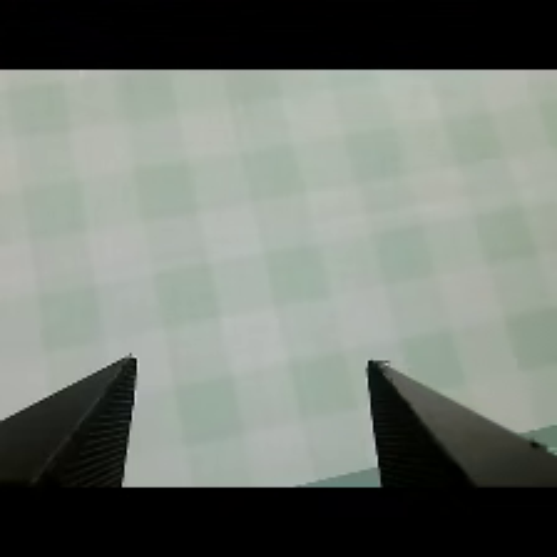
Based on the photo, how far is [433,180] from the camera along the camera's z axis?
44.1 cm

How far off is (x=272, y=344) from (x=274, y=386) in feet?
0.09

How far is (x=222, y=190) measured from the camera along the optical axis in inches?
16.72

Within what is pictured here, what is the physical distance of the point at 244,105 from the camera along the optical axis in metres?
0.44

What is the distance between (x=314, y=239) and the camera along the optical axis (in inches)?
16.61

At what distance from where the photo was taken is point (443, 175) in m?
0.44

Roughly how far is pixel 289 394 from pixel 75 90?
10.45 inches

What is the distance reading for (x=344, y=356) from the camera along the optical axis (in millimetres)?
405

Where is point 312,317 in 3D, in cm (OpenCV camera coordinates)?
(3.6, 2.0, 40.9)

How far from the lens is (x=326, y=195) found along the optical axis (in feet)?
1.41

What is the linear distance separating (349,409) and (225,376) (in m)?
0.09

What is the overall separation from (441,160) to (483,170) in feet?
0.11

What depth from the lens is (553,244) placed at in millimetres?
437

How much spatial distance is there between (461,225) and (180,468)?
10.24 inches

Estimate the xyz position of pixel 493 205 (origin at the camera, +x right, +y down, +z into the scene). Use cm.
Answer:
(17.3, -6.1, 44.0)

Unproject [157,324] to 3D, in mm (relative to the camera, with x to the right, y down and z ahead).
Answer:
(-68, 24, 399)

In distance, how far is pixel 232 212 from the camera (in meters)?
0.42

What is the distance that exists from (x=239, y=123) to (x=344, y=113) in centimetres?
7.9
